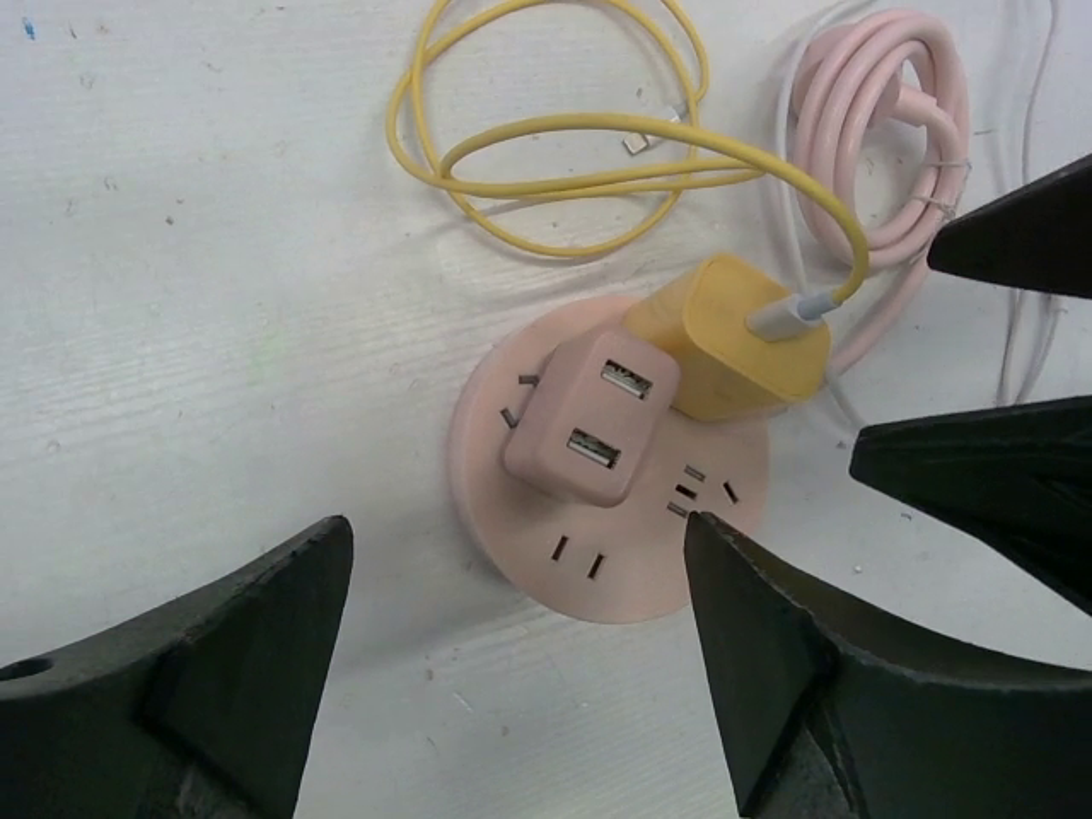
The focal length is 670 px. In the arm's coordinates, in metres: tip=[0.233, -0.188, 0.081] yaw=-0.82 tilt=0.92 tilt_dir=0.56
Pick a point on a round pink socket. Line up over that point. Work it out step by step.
Round pink socket: pixel (598, 563)
Going straight down, the gripper lands at: (490, 509)
Gap right in the image ≈ 0.032 m
Gap up in the image ≈ -0.017 m
Image right, in the arm's axes = (cos(yaw), sin(yaw)) = (cos(-0.82), sin(-0.82)) = (0.682, -0.731)
Image up, in the arm's axes = (-sin(yaw), cos(yaw)) = (0.731, 0.682)
Move = gap right × image right + gap up × image up = 0.032 × (0.682, -0.731) + (-0.017) × (0.731, 0.682) = (0.009, -0.035) m
Target = tip + move = (0.233, -0.188) + (0.009, -0.035) = (0.242, -0.223) m
Distance to move = √(0.009² + (-0.035)²) = 0.036 m
Already lined up (within 0.02 m)? 0.036 ≥ 0.02, so no
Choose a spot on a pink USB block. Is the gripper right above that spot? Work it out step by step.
Pink USB block: pixel (582, 435)
Going straight down, the gripper lands at: (490, 509)
Gap right in the image ≈ 0.014 m
Gap up in the image ≈ 0.020 m
Image right, in the arm's axes = (cos(yaw), sin(yaw)) = (cos(-0.82), sin(-0.82)) = (0.682, -0.731)
Image up, in the arm's axes = (-sin(yaw), cos(yaw)) = (0.731, 0.682)
Move = gap right × image right + gap up × image up = 0.014 × (0.682, -0.731) + 0.020 × (0.731, 0.682) = (0.024, 0.003) m
Target = tip + move = (0.233, -0.188) + (0.024, 0.003) = (0.257, -0.185) m
Distance to move = √(0.024² + 0.003²) = 0.024 m
Lined up (within 0.02 m)? 0.024 ≥ 0.02, so no
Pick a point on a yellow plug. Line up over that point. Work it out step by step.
Yellow plug: pixel (737, 374)
Going straight down, the gripper lands at: (490, 509)
Gap right in the image ≈ 0.054 m
Gap up in the image ≈ 0.036 m
Image right, in the arm's axes = (cos(yaw), sin(yaw)) = (cos(-0.82), sin(-0.82)) = (0.682, -0.731)
Image up, in the arm's axes = (-sin(yaw), cos(yaw)) = (0.731, 0.682)
Move = gap right × image right + gap up × image up = 0.054 × (0.682, -0.731) + 0.036 × (0.731, 0.682) = (0.063, -0.015) m
Target = tip + move = (0.233, -0.188) + (0.063, -0.015) = (0.296, -0.203) m
Distance to move = √(0.063² + (-0.015)²) = 0.065 m
Already lined up (within 0.02 m)? 0.065 ≥ 0.02, so no
